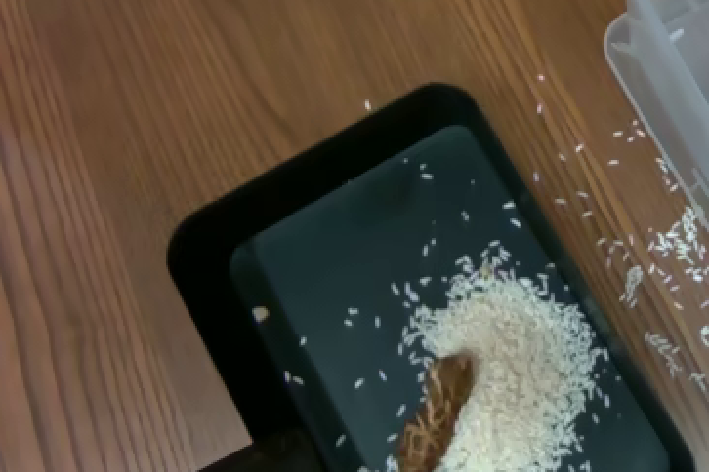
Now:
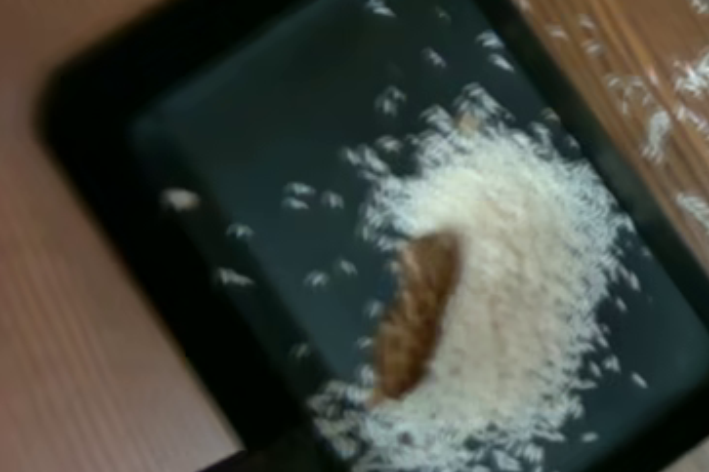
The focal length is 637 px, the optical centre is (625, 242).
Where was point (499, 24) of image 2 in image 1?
[515, 193]
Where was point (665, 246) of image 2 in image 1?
[630, 374]
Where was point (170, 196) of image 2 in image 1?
[254, 310]
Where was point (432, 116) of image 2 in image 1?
[459, 261]
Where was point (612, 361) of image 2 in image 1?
[585, 464]
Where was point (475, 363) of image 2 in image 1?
[477, 460]
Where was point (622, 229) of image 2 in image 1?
[599, 357]
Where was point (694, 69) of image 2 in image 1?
[663, 234]
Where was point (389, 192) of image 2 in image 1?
[421, 318]
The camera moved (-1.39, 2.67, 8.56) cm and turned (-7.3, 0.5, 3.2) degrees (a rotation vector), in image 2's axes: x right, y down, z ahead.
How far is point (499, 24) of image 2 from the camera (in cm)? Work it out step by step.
In image 1: (515, 193)
Lens distortion: small
With the camera's turn undone = (515, 193) rotated by (7.3, -0.5, -3.2) degrees = (502, 117)
Shift in y = 117 - 24 = 93 px
Pixels from centre = 117 - 242 = -125 px
Depth = (focal length × move down - pixels from centre × move ahead) / shift = (637 × 2.67 - (-125) × 8.56) / 93 = (1700.79 - (-1070)) / 93 = 2770.79 / 93 = 29.8 cm
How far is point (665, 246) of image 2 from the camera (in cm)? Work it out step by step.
In image 1: (630, 374)
Lens distortion: small
With the camera's turn undone = (630, 374) rotated by (7.3, -0.5, -3.2) degrees = (629, 291)
Shift in y = 291 - 246 = 45 px
Pixels from centre = 291 - 242 = 49 px
Depth = (focal length × move down - pixels from centre × move ahead) / shift = (637 × 2.67 - 49 × 8.56) / 45 = (1700.79 - 419.44) / 45 = 1281.35 / 45 = 28.5 cm
